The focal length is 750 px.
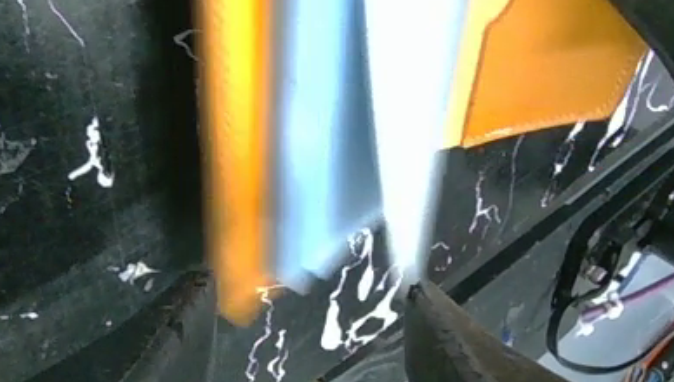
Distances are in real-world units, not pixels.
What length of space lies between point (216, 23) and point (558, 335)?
37.9 centimetres

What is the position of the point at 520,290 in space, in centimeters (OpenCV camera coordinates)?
(9.1, 5.0, 37.7)

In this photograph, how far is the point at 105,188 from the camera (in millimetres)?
146

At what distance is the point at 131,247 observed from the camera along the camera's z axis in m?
0.160

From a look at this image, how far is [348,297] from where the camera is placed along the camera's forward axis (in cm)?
24.6

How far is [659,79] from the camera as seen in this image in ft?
1.176

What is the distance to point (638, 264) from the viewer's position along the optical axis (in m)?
0.506

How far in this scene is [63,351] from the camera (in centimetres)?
16.1

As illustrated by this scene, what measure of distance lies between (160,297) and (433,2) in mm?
83

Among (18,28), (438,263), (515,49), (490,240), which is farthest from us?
(490,240)

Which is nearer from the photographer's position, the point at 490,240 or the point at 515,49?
the point at 515,49

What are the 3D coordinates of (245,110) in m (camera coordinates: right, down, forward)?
(-0.017, -0.015, 0.144)

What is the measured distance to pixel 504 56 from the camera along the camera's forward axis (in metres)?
0.212

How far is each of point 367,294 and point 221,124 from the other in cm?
12.5

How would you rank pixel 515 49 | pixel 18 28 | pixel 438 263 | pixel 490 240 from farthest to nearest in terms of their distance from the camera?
pixel 490 240 → pixel 438 263 → pixel 515 49 → pixel 18 28

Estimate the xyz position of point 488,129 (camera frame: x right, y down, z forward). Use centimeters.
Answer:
(4.6, -1.9, 22.8)

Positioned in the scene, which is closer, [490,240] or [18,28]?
[18,28]

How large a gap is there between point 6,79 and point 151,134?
0.034m

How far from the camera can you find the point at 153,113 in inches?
5.71

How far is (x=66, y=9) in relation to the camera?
0.120 metres

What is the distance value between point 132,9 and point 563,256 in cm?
32.6

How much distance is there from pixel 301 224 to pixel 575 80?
0.369ft
